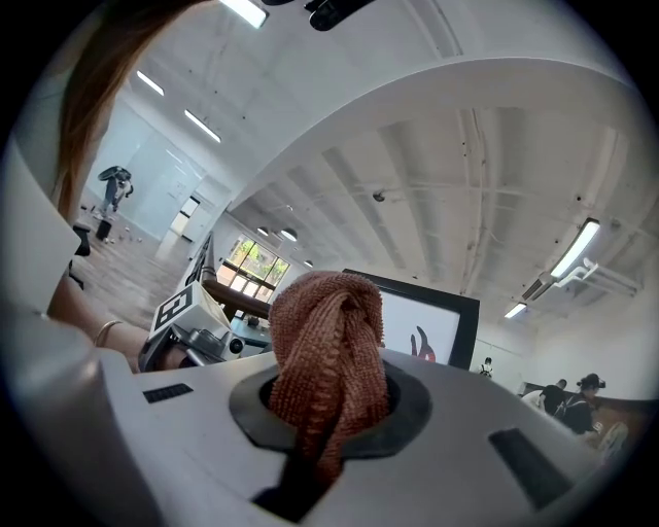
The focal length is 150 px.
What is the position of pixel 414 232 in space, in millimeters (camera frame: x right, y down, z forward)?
(2201, -948, 3934)

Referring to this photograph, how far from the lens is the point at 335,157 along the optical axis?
10.205ft

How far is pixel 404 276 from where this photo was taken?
694.7 centimetres

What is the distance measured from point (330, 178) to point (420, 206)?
7.837ft

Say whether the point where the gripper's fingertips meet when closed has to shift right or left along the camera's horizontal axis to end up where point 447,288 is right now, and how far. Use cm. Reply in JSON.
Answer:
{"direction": "right", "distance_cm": 465.1}

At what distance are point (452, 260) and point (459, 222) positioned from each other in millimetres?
1682

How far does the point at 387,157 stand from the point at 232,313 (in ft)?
10.563

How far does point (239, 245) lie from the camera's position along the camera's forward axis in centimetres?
817.1

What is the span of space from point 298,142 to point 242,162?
499.4 centimetres

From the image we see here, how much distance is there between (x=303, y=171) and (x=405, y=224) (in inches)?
127.52

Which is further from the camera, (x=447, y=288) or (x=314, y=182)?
(x=447, y=288)

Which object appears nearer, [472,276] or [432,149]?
[432,149]

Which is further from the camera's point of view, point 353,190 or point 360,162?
point 353,190

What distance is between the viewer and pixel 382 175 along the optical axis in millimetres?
2901

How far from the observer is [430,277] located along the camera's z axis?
5.686 meters

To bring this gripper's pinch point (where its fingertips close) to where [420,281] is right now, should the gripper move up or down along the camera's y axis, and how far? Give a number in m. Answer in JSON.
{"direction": "down", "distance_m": 0.613}

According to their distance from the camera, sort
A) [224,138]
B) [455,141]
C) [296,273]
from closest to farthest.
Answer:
[455,141] < [224,138] < [296,273]

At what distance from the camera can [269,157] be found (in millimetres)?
3838

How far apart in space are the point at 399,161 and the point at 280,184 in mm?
4403

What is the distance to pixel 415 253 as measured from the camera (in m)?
4.865

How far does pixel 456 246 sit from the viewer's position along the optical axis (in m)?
3.309

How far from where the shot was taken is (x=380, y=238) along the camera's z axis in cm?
522.7

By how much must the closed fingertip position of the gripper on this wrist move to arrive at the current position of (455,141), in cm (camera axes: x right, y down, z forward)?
(165.2, -175.0, 132.8)

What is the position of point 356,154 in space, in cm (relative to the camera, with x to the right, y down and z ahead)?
(46.3, -227.5, 275.0)

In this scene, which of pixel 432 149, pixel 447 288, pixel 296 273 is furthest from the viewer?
pixel 296 273

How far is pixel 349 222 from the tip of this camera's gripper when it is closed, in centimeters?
560.2

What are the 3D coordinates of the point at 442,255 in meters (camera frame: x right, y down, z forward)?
(3.174, -0.321, 4.030)
